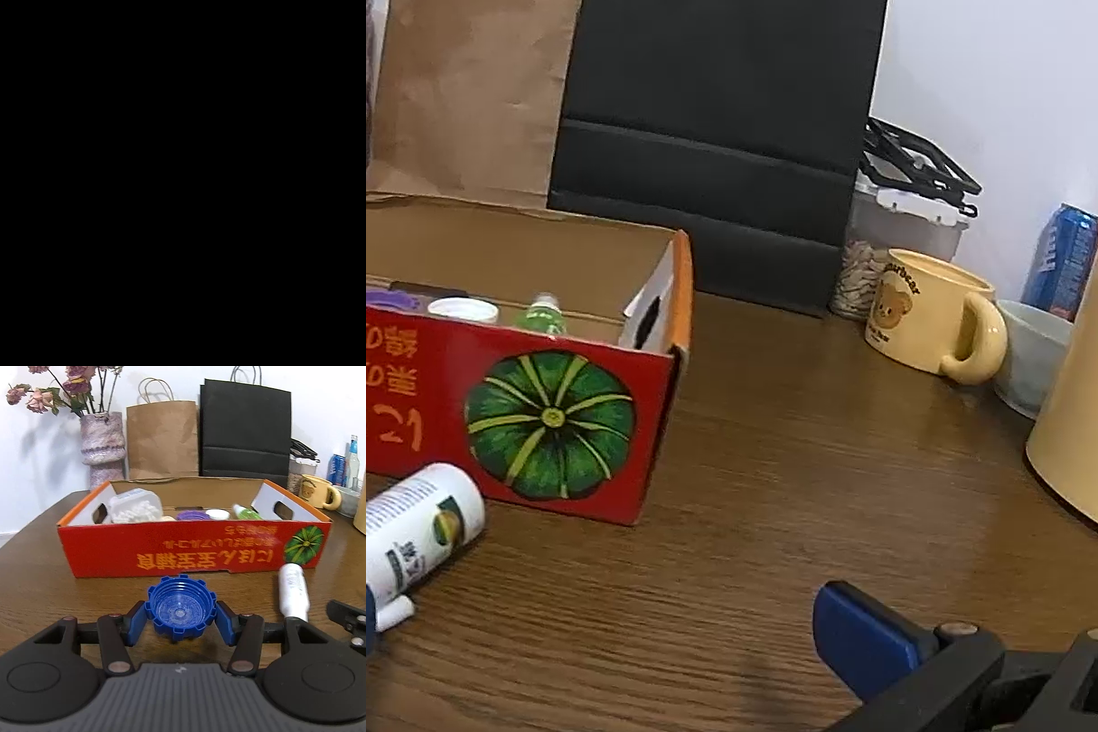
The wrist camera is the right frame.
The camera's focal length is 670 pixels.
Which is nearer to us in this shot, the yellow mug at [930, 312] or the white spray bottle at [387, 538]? The white spray bottle is in front.
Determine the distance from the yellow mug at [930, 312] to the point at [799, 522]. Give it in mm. Around 286 mm, point to point.
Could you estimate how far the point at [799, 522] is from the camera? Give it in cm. 28 cm.
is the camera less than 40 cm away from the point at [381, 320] yes
